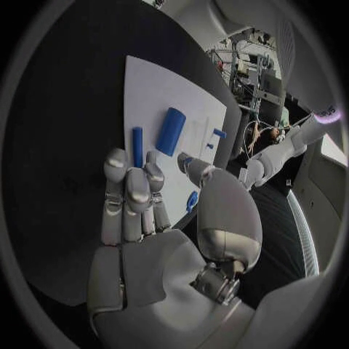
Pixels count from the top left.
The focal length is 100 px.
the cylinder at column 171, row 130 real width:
33mm
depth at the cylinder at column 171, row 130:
149mm
